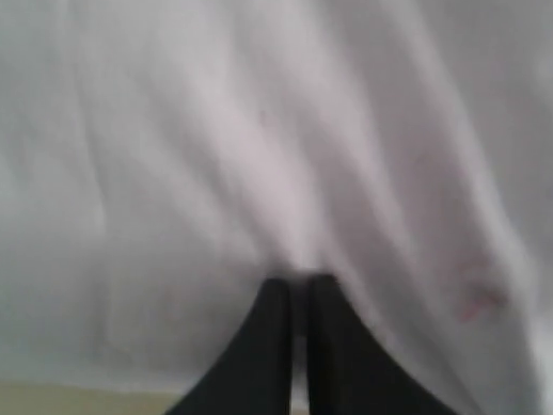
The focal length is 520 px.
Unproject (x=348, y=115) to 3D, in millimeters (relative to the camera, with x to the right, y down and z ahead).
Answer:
(16, -20, 114)

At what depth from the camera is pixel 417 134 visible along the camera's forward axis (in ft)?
0.367

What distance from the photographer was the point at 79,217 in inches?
4.85

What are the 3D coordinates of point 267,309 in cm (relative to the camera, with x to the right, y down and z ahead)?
(-0.2, 1.9, 10.1)

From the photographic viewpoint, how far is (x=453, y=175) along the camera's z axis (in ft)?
0.368

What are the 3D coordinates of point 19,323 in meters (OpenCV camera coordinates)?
(-0.060, 0.027, 0.130)

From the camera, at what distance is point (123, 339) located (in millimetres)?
128

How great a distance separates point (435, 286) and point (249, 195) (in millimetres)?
46

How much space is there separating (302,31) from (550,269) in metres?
0.074

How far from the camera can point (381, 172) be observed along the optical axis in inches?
4.51

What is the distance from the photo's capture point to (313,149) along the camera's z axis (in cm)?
11.6

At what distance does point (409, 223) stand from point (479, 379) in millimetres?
39

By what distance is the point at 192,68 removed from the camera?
0.114 meters

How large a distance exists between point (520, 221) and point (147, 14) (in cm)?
9.2

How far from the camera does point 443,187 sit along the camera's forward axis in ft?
0.370

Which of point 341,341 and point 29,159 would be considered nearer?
point 341,341

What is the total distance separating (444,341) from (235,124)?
0.222 feet

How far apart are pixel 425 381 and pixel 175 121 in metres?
0.082

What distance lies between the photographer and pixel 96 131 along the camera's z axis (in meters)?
0.120

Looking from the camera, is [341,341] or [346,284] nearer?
[341,341]
